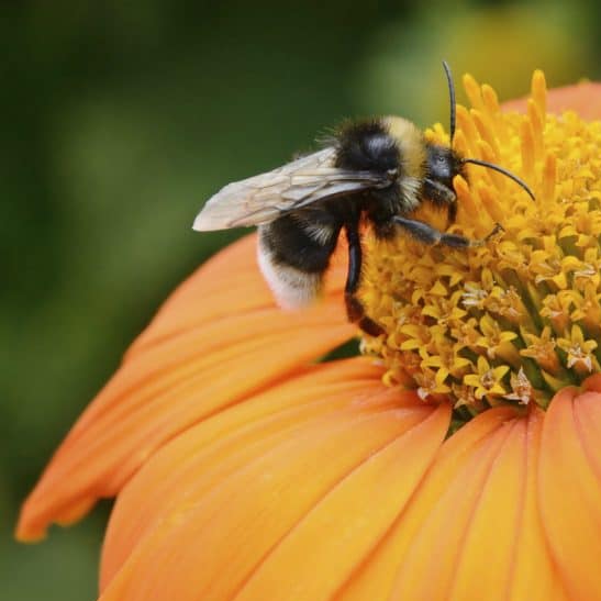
Measure longest side of the bumblebee.
Answer: 1.7 cm
How far does the bumblebee lie from the point of view of this shot?
Answer: 10.1 cm
